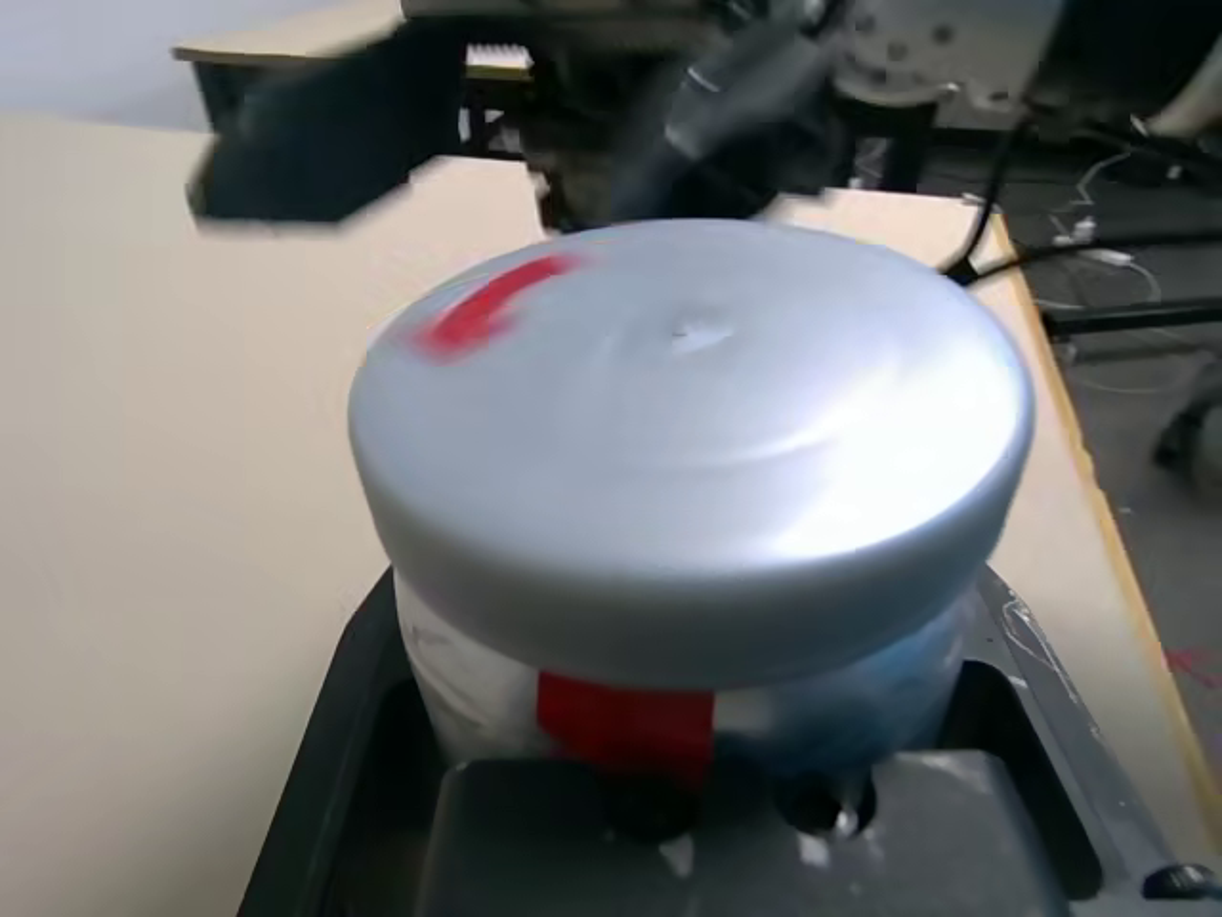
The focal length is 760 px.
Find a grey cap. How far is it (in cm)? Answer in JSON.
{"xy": [690, 453], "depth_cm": 5.9}
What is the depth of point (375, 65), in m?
0.16
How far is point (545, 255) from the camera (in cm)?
8.7
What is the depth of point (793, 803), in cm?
6.1
